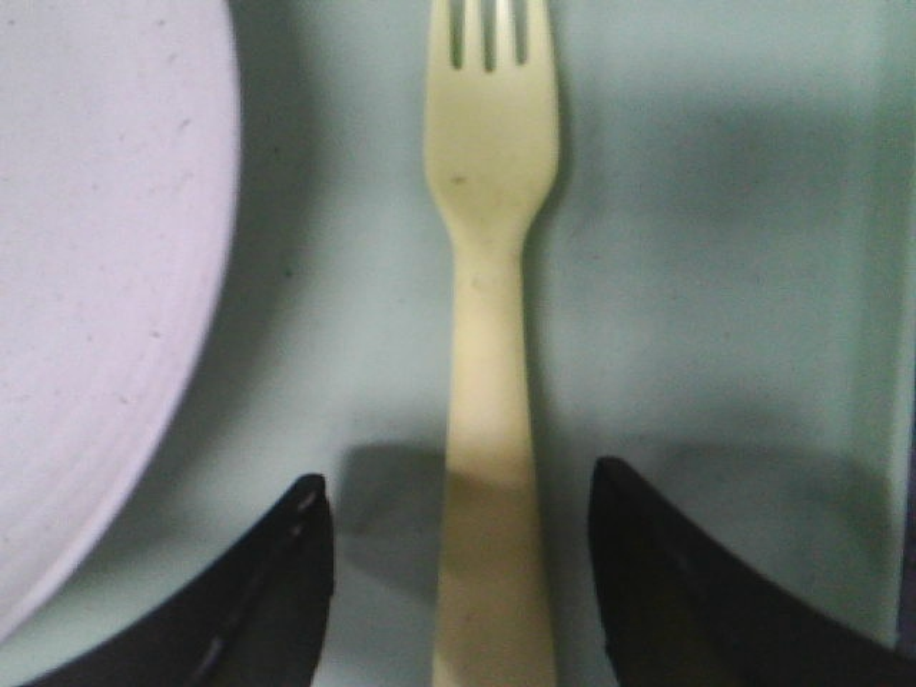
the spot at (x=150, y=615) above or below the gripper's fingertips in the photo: below
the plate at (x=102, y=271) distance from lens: 13.7 centimeters
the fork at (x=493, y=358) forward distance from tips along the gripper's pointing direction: 1.8 centimeters
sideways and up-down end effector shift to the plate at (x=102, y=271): 7.1 centimeters to the left, then 3.3 centimeters up
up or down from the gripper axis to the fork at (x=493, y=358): up
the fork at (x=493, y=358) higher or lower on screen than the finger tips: higher
